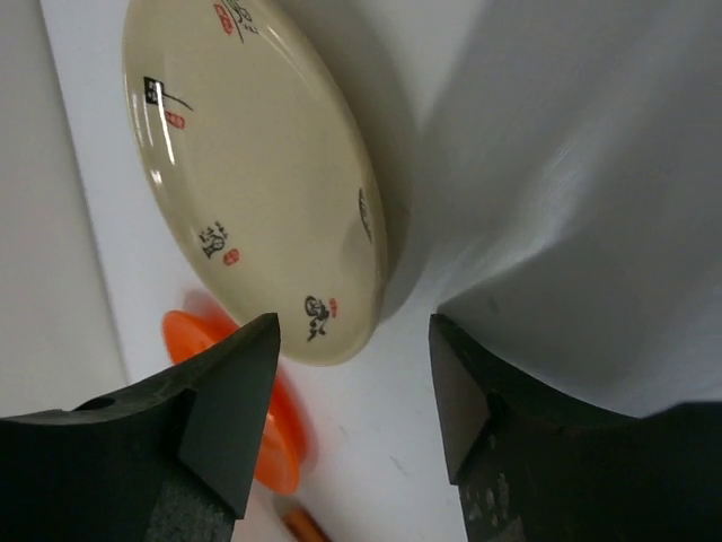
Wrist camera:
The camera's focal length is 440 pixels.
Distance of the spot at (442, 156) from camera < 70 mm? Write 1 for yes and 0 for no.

0

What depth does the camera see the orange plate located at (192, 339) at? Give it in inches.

About 12.0 in.

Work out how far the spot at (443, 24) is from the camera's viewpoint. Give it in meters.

About 0.102 m from the camera.

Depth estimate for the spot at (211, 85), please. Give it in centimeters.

Maybe 16.7 cm.

